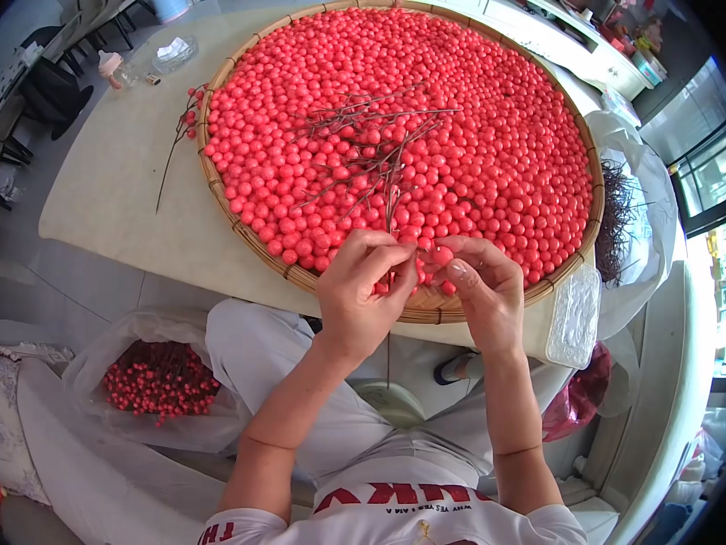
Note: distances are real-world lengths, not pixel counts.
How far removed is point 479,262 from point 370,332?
0.12 meters

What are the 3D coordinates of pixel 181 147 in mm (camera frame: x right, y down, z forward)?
(-303, -216, 364)

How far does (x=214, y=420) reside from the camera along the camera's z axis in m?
0.56

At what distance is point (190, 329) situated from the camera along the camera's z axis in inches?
22.04

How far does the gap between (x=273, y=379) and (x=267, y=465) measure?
0.13 metres

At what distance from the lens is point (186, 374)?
62.1 centimetres

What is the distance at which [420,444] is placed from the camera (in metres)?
0.41

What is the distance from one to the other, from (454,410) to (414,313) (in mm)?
381

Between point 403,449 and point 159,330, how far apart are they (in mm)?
583

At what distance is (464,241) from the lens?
0.22 metres

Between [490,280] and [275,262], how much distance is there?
0.712 feet

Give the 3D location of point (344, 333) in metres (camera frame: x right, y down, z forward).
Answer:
(-0.014, 0.047, 0.213)

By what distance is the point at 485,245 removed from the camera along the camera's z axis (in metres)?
0.22

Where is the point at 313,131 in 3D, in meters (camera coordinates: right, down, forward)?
(-0.063, -0.187, 0.332)

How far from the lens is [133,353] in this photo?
0.60m

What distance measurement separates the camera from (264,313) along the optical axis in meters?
0.36

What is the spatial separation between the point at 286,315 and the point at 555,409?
2.512 feet

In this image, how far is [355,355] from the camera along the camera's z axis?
23.0 centimetres
